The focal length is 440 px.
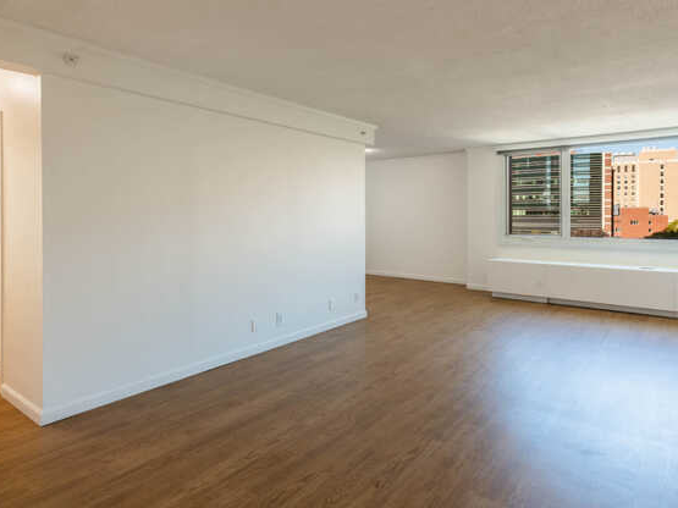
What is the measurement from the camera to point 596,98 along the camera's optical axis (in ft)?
15.0

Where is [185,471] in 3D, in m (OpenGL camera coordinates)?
(-0.86, -1.22, -2.46)

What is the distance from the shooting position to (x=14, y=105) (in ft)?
10.7

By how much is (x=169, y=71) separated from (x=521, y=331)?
4.75 meters

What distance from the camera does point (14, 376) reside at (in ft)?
11.0

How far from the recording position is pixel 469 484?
232 centimetres

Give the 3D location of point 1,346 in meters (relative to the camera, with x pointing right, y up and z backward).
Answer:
(-2.65, -0.73, -3.48)

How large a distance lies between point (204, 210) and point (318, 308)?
6.50 ft

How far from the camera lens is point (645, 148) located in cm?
671

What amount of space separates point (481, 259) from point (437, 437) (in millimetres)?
5927

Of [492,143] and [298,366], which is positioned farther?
[492,143]

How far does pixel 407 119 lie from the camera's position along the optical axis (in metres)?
5.65

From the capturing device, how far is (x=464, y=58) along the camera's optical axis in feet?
11.0

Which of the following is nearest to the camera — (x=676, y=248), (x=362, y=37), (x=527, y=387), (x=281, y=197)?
(x=362, y=37)

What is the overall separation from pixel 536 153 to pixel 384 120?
3579 millimetres

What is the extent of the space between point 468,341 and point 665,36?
3290 mm

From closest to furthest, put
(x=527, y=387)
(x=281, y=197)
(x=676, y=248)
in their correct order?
(x=527, y=387) → (x=281, y=197) → (x=676, y=248)

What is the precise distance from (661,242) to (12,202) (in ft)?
26.1

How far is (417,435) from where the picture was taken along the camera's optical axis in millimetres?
2850

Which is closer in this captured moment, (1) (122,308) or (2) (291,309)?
(1) (122,308)

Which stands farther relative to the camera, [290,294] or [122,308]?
[290,294]

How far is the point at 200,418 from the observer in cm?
313

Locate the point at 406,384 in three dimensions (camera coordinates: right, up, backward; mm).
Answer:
(574, -1110, -3733)
